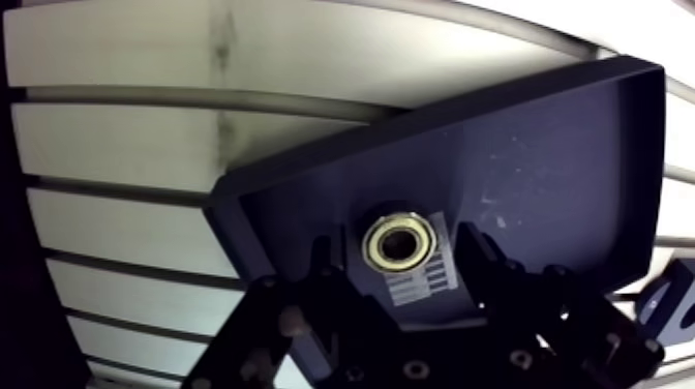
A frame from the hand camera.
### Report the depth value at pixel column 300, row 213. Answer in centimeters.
17.9

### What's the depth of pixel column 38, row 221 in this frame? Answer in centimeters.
18.7

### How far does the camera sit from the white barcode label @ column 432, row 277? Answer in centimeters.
19.8

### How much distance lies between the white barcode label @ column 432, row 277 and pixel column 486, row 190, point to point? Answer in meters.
0.053

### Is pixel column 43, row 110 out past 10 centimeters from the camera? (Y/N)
Y

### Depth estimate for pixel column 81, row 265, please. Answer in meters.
0.203

